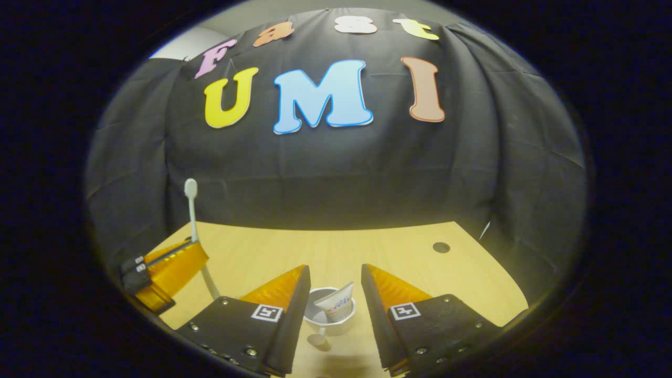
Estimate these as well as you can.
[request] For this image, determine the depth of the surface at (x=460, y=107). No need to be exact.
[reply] 437 mm, roughly.
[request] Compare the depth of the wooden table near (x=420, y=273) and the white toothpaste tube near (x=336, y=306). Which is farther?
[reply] The wooden table is further away.
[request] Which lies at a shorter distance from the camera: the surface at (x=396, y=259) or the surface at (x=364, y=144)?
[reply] The surface at (x=396, y=259) is closer to the camera.
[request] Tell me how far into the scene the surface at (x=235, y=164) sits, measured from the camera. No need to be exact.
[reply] Maybe 610 mm.
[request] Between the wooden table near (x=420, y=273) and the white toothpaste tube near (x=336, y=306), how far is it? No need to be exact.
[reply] I'd say 265 mm.
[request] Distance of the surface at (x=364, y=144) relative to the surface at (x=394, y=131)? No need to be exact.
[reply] Roughly 118 mm in a straight line.
